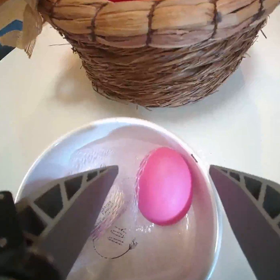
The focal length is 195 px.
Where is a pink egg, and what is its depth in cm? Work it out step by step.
Location: (164, 186)
Opposite edges: (164, 225), (165, 147)
Size in the image = sqrt((165 - 164)^2 + (225 - 147)^2) = 78 px
Actual size: about 5.2 cm
Depth = focal length * actual size / size in the image = 195 * 5.2 / 78 = 13.0 cm
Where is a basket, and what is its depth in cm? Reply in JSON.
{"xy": [164, 60], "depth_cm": 14.2}
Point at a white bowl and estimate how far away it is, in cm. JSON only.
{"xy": [212, 230], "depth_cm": 11.1}
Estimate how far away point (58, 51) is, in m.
0.274
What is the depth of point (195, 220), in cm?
13.1
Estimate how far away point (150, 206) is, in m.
0.121
